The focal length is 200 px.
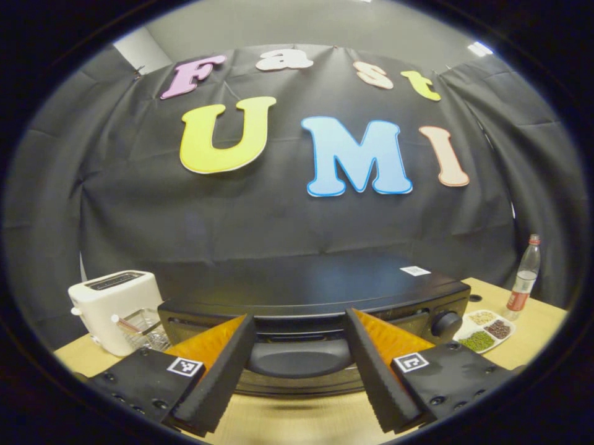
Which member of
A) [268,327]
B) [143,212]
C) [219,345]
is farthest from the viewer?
[143,212]

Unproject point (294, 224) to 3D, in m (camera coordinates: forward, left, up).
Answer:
(0.570, 0.006, -0.007)

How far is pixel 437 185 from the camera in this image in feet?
1.939

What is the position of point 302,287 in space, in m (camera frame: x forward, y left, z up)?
(0.234, -0.007, -0.091)

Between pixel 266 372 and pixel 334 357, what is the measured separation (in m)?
0.046

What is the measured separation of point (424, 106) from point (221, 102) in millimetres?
919

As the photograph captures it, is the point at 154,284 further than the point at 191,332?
Yes

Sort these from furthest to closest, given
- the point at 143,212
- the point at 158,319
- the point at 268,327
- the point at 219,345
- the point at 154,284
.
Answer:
the point at 143,212, the point at 154,284, the point at 158,319, the point at 268,327, the point at 219,345

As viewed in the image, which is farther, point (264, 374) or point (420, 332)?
point (420, 332)

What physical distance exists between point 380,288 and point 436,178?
0.645 meters

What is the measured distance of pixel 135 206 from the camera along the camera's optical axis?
0.507m

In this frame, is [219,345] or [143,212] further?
[143,212]

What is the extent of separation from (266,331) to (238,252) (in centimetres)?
42.6

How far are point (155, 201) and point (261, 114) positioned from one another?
485 millimetres

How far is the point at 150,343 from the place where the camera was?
0.687 ft

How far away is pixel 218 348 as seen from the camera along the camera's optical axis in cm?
8.5

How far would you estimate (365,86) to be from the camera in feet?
2.085

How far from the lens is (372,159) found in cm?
59.9

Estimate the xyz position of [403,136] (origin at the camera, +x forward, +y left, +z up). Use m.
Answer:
(0.617, -0.410, 0.380)

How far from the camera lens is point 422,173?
1.964ft

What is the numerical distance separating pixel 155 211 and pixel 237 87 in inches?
24.65

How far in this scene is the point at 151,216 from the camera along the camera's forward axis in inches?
20.33

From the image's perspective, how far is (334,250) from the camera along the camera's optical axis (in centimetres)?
56.8
